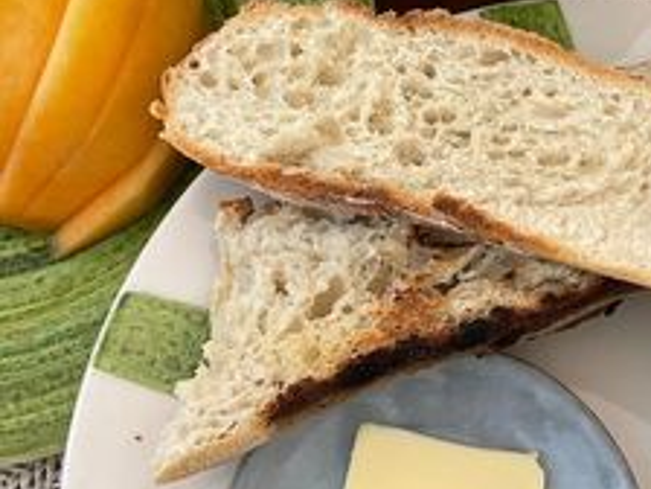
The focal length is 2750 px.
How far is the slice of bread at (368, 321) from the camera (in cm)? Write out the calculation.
Opposite edges: (162, 480), (621, 289)
Real size ~ 11.4 cm
Size in the image = sqrt((621 - 162)**2 + (480 - 289)**2) = 497 px
Distance from the camera = focal length * real size / size in the image = 2750 * 11.4 / 497 = 63.1 cm
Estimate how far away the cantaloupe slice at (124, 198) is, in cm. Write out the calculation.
Opposite edges: (59, 257), (176, 154)
Real size ~ 3.7 cm
Size in the image = sqrt((176 - 59)**2 + (257 - 154)**2) = 156 px
Distance from the camera = focal length * real size / size in the image = 2750 * 3.7 / 156 = 65.2 cm
